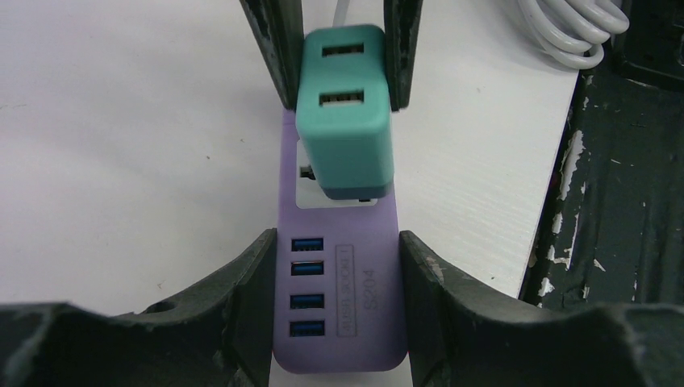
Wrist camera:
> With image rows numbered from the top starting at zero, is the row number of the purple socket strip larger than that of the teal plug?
Yes.
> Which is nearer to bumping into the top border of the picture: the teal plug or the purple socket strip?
The teal plug.
